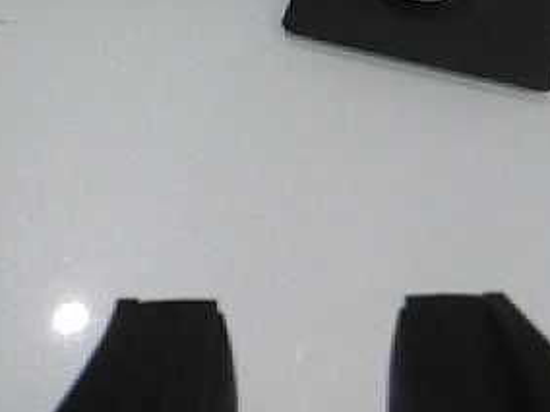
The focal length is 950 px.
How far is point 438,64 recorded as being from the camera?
1.788ft

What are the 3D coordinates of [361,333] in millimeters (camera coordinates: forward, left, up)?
(428, -38, -56)

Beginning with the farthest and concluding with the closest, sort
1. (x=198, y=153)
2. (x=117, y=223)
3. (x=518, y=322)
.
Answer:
(x=198, y=153), (x=117, y=223), (x=518, y=322)

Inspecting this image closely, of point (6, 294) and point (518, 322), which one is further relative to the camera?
point (6, 294)

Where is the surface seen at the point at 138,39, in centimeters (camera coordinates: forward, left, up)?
(53.8, 7.8, 9.5)

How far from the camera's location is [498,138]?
1.682ft

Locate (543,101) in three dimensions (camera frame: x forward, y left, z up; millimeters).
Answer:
(535, -152, 59)

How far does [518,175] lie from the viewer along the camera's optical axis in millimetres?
497

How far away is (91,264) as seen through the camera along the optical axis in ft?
1.44

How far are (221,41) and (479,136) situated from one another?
0.16 m

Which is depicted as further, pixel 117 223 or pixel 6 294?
pixel 117 223

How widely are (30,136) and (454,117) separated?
22.6 cm

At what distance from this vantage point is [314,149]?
1.626ft

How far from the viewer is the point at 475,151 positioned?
1.656ft

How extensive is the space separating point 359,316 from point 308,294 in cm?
2.4

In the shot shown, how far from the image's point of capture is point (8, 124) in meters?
0.49

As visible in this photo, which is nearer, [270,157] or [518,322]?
[518,322]

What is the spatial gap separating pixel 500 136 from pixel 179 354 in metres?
0.44

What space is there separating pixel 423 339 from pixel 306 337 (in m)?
0.32

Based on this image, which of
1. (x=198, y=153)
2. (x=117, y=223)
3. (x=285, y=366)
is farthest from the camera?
(x=198, y=153)

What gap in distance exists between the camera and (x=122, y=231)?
0.45 metres

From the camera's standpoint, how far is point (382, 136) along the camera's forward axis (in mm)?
506

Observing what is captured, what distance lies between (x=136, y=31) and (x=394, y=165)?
0.554 ft
